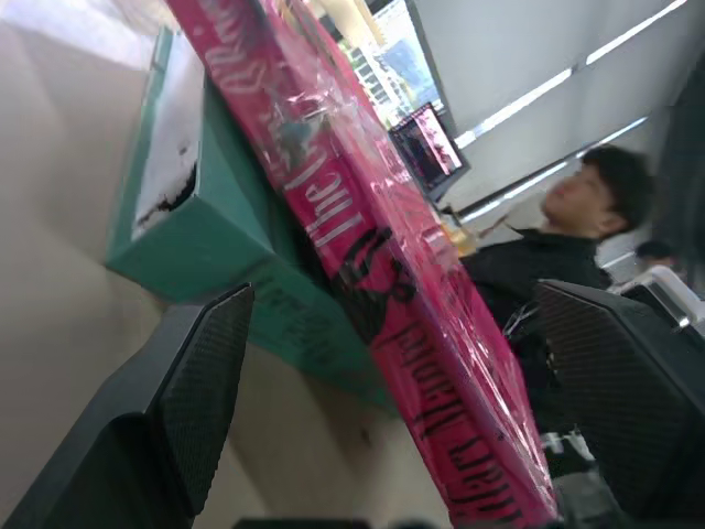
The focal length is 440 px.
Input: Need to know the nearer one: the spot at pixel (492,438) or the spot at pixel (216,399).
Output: spot at pixel (216,399)
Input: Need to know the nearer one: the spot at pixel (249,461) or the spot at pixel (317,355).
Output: spot at pixel (249,461)
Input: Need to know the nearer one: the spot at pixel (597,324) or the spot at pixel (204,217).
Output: spot at pixel (597,324)
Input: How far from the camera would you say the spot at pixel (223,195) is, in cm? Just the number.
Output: 11.3
